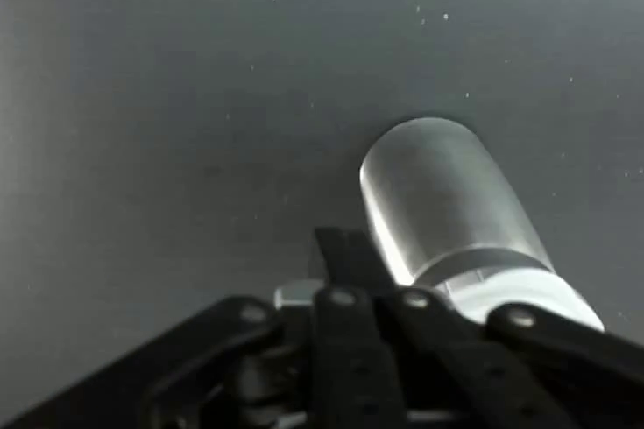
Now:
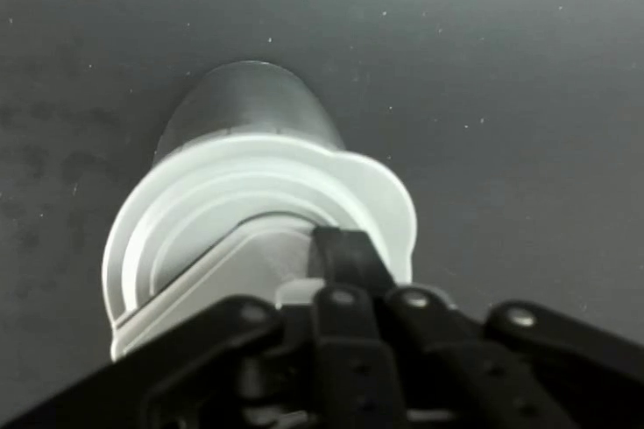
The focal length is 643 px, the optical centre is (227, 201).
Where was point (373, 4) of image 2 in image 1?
[562, 70]
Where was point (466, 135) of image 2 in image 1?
[625, 180]
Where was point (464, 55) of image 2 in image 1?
[635, 116]
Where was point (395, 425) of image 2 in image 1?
on the gripper
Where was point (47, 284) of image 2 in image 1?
[252, 268]
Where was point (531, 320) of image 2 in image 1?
on the gripper
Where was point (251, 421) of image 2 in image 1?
on the gripper
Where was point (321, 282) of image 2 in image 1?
on the gripper
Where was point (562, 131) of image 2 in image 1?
out of view
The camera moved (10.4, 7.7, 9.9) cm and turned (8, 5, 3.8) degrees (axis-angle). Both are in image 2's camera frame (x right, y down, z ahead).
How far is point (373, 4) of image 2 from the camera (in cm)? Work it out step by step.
Same point in image 1: (562, 70)
Lens distortion: small
With the camera's turn undone = (562, 70) rotated by (-8, -5, -3.8) degrees = (482, 146)
Shift in y = 146 − 4 = 142 px
Pixels from centre = 146 − 201 = -55 px
Depth = (focal length × move down − pixels from centre × move ahead) / shift = (643 × 7.7 − (-55) × 9.9) / 142 = (4951.1 − (-544.5)) / 142 = 5495.6 / 142 = 38.7 cm
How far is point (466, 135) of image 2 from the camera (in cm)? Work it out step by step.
Same point in image 1: (625, 180)
Lens distortion: small
With the camera's turn undone = (625, 180) rotated by (-8, -5, -3.8) degrees = (553, 245)
Shift in y = 245 − 135 = 110 px
Pixels from centre = 245 − 201 = 44 px
Depth = (focal length × move down − pixels from centre × move ahead) / shift = (643 × 7.7 − 44 × 9.9) / 110 = (4951.1 − 435.6) / 110 = 4515.5 / 110 = 41.0 cm
